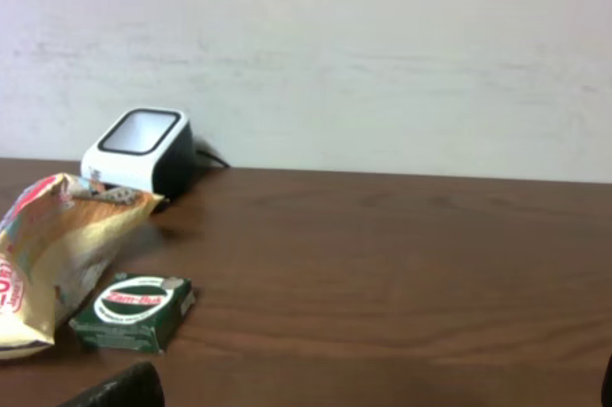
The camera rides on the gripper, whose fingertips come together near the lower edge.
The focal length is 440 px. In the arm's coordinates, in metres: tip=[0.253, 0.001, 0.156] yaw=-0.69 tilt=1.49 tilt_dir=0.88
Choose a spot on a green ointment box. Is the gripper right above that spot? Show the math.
Green ointment box: pixel (133, 315)
Going straight down, the gripper lands: below the picture
Offset right in the picture ≈ -0.171 m
Offset up in the picture ≈ 0.180 m
Picture right, in the arm's axes = (cos(yaw), sin(yaw)) = (cos(-0.69), sin(-0.69)) = (0.771, -0.637)
Picture up, in the arm's axes = (-sin(yaw), cos(yaw)) = (0.637, 0.771)
Move = offset right * picture right + offset up * picture up = -0.171 * (0.771, -0.637) + 0.180 * (0.637, 0.771) = (-0.017, 0.248) m
Goal = tip + move = (0.253, 0.001) + (-0.017, 0.248) = (0.236, 0.249) m
Distance to move = sqrt((-0.017)^2 + 0.248^2) = 0.249 m
Lined up (within 0.02 m)? 0.249 >= 0.02, so no
